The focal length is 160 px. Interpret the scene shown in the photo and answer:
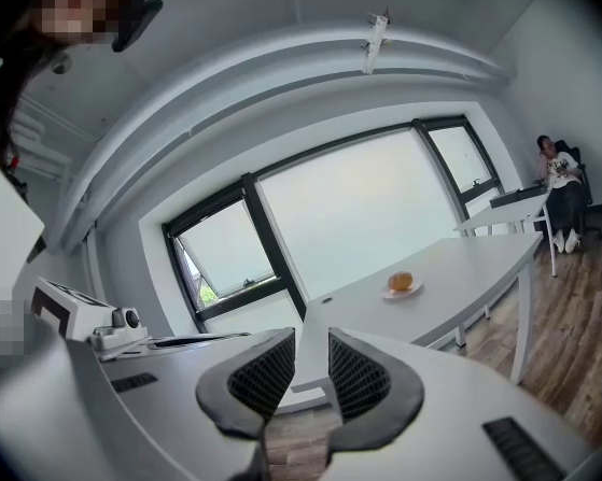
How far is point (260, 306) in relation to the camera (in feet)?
4.003

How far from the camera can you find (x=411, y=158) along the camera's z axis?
1.232 metres

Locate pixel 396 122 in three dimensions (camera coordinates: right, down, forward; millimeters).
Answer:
(855, -1090, 1161)

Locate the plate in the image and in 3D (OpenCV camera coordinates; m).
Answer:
(416, 287), at (0.370, 0.152, 0.443)

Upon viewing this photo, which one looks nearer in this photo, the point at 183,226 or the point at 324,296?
the point at 324,296

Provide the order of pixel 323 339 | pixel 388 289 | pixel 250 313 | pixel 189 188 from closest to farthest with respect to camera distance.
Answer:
pixel 323 339 → pixel 388 289 → pixel 189 188 → pixel 250 313

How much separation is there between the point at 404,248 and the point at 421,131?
1.134 meters

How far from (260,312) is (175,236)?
1023 millimetres

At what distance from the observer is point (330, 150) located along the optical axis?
125.0cm

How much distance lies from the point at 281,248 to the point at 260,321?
24.64 inches

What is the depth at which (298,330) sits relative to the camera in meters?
1.195

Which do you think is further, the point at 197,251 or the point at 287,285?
the point at 197,251

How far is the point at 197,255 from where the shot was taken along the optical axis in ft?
4.697

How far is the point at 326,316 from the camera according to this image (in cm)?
57.3

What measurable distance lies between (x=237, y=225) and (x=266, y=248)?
1.312ft

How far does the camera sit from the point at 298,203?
1.267 meters

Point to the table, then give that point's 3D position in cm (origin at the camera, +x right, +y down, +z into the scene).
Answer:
(460, 267), at (53.8, 8.8, 40.8)

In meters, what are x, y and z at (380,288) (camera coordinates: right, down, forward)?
(0.324, 0.197, 0.604)

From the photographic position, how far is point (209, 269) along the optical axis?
1457 mm
